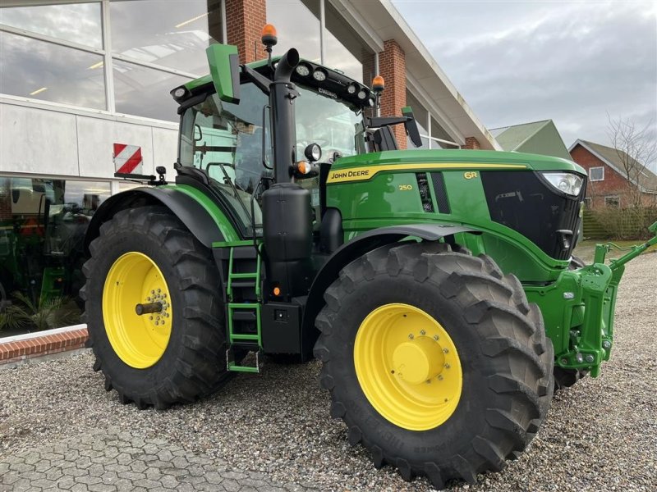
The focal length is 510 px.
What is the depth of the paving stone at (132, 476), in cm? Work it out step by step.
Opposite edges: (118, 477), (146, 476)
Real span ~ 15.5 cm
Apparent span = sqrt((146 - 118)**2 + (477 - 476)**2) = 28 px
Distance = focal length * real span / apparent span = 510 * 15.5 / 28 = 282.3 cm
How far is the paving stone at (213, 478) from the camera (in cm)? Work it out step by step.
Opposite edges: (203, 479), (223, 479)
Real span ~ 10.6 cm
Apparent span = 223 - 203 = 20 px
Distance = focal length * real span / apparent span = 510 * 10.6 / 20 = 270.3 cm
